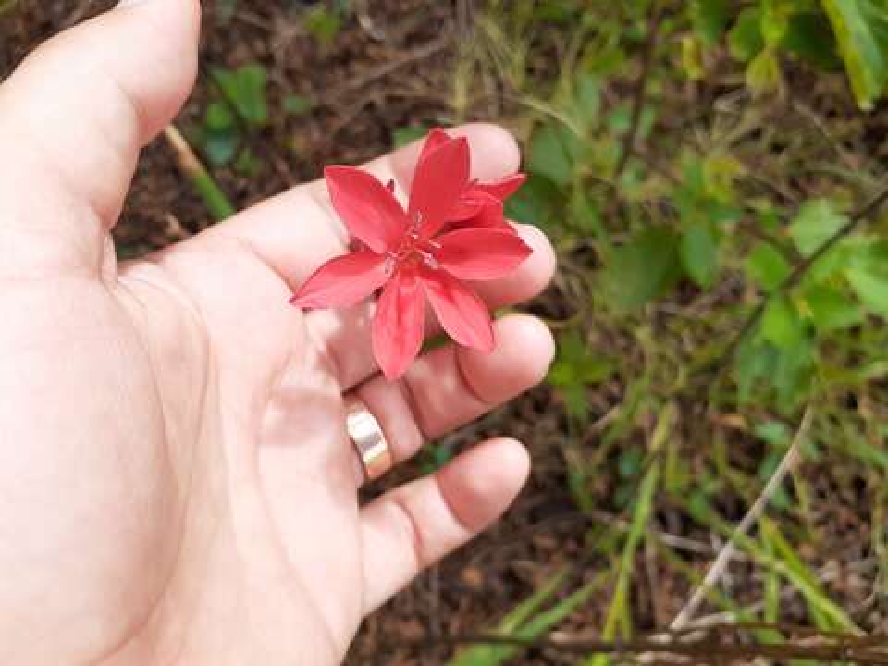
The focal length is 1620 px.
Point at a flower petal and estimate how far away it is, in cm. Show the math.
Location: (398, 324)
Edges: (391, 378), (407, 269)
Size in the image = √((407 - 391)² + (378 - 269)²) = 110 px
Actual size ≈ 2.3 cm
Distance = focal length × actual size / size in the image = 1620 × 2.3 / 110 = 33.9 cm
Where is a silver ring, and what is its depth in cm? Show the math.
Location: (367, 439)
Edges: (350, 396), (382, 474)
Size in the image = √((382 - 350)² + (474 - 396)²) = 84 px
Actual size ≈ 2.0 cm
Distance = focal length × actual size / size in the image = 1620 × 2.0 / 84 = 38.6 cm
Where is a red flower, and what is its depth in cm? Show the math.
Location: (417, 252)
Edges: (374, 354), (467, 143)
Size in the image = √((467 - 374)² + (354 - 143)²) = 231 px
Actual size ≈ 4.8 cm
Distance = focal length × actual size / size in the image = 1620 × 4.8 / 231 = 33.7 cm
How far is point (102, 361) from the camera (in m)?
0.315
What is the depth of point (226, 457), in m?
0.356
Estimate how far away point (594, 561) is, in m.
0.457
